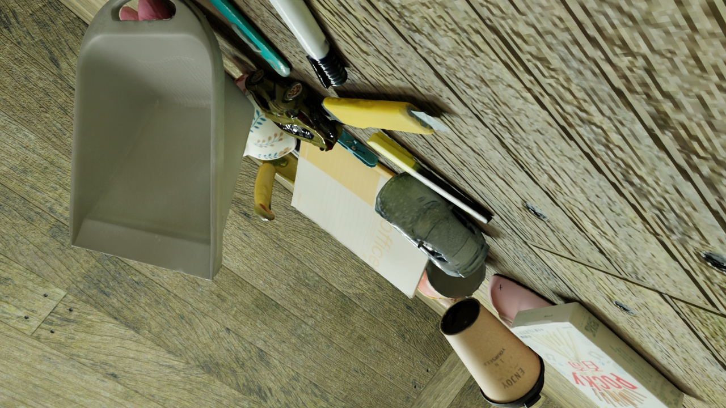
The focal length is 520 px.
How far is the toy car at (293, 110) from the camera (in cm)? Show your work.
Edge pixels: (249, 73), (333, 148)
True size ≈ 11.8 cm
Size in pixels = √((333 − 249)² + (148 − 73)²) = 113 px
Depth = focal length × true size / size in pixels = 520 × 11.8 / 113 = 54.3 cm
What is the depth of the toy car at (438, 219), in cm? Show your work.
Edge pixels: (387, 181), (481, 266)
True size ≈ 12.2 cm
Size in pixels = √((481 − 387)² + (266 − 181)²) = 127 px
Depth = focal length × true size / size in pixels = 520 × 12.2 / 127 = 50.0 cm
